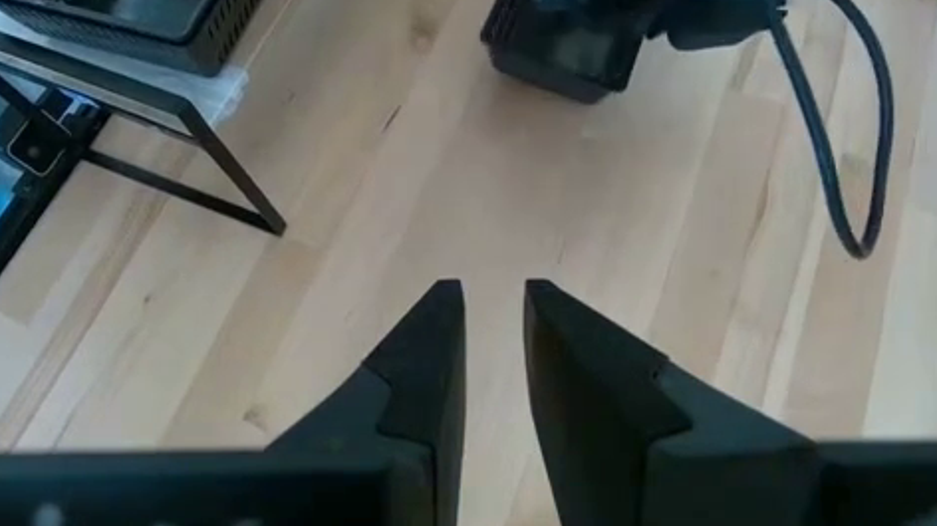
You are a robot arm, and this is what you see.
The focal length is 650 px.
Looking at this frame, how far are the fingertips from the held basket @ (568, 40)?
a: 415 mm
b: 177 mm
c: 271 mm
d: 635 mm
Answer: a
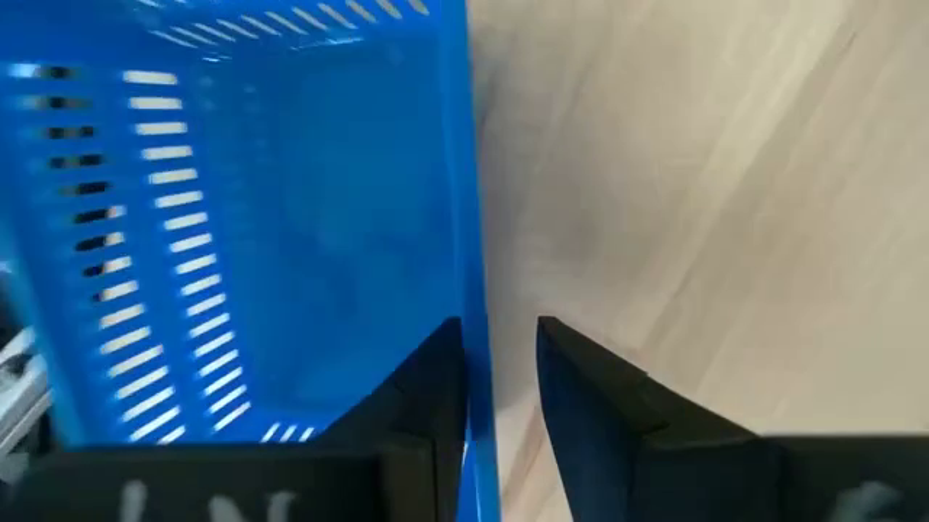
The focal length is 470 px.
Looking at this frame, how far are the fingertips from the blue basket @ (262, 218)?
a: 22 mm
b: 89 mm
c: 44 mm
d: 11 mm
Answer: b
